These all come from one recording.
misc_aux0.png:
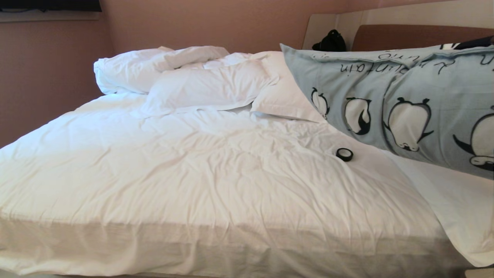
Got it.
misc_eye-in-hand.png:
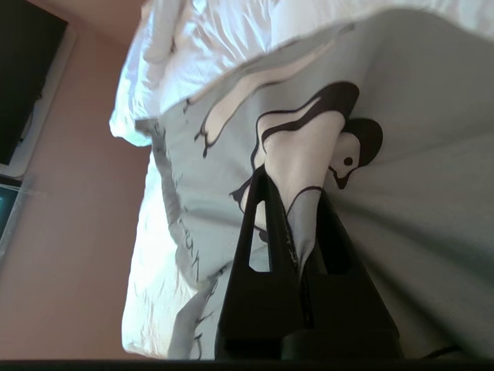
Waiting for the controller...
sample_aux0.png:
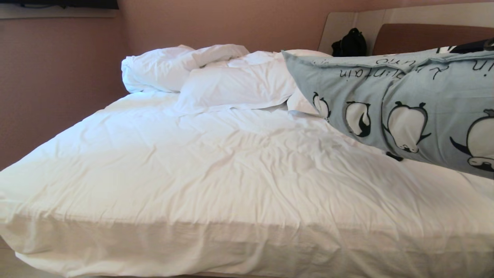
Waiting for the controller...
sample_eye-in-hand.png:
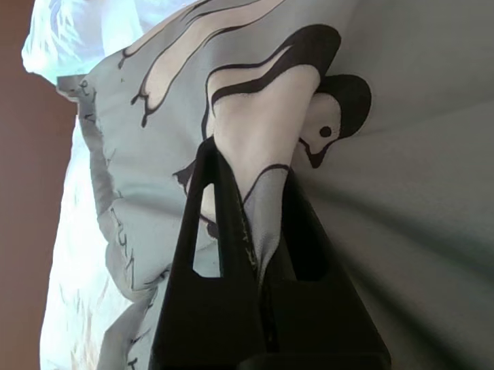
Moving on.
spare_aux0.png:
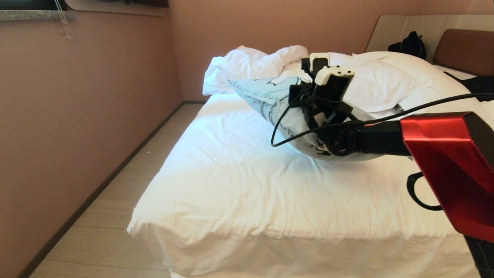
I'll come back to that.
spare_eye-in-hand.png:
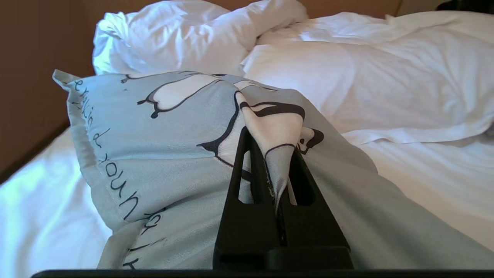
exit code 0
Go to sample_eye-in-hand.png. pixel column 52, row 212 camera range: 2.1 metres.
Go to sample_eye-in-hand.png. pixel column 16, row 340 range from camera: 1.9 metres.
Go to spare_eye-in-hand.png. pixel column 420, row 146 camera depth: 0.6 metres.
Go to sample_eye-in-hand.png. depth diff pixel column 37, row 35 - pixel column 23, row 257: -0.7 metres.
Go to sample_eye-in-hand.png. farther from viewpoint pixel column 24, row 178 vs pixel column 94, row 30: Pixel column 24, row 178.
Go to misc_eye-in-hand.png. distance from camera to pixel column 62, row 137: 2.3 metres.
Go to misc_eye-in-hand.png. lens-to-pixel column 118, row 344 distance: 2.1 metres.
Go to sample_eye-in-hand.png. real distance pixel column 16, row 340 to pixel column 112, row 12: 1.6 metres.
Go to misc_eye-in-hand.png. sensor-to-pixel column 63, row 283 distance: 2.0 metres.
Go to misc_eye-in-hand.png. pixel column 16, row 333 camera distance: 1.9 metres.
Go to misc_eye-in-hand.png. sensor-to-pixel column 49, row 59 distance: 2.3 metres.
